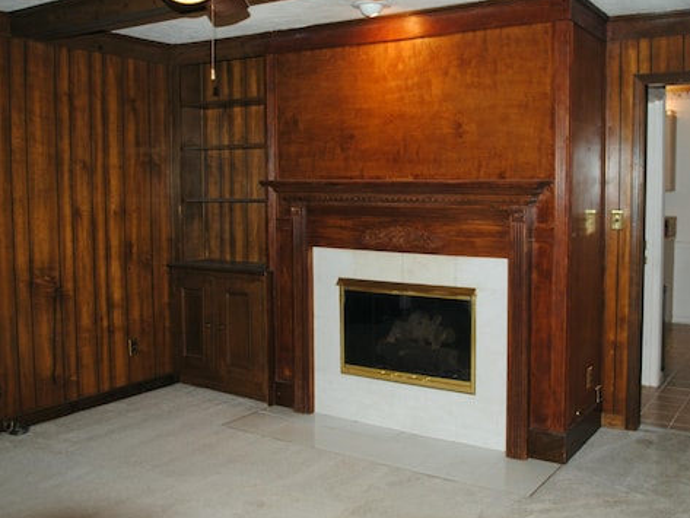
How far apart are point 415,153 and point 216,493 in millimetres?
2096

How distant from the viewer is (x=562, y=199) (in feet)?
12.3

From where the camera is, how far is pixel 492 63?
388cm

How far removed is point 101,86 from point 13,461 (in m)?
2.42

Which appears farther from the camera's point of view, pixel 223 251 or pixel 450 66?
pixel 223 251

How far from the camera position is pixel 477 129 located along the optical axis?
3939 mm

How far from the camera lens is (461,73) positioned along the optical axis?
3.98 m

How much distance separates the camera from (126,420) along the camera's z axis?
15.2 ft

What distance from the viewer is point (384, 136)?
427cm

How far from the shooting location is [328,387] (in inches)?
184

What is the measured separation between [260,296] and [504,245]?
69.4 inches

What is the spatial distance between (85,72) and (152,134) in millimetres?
671

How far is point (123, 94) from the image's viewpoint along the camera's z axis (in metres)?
5.03

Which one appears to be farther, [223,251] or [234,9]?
[223,251]

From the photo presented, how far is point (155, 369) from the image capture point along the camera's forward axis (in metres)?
5.34

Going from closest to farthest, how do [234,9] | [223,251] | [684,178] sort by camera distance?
1. [234,9]
2. [223,251]
3. [684,178]

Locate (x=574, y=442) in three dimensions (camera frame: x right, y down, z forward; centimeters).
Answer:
(124, 100, 398)

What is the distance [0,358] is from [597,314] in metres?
3.53

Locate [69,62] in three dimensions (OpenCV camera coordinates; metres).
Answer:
(-1.76, -1.26, 4.67)

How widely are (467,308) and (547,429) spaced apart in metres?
0.77

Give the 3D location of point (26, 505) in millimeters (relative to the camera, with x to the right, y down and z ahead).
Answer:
(-1468, 1138, 3408)

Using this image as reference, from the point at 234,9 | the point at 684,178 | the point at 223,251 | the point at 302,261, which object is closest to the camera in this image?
the point at 234,9
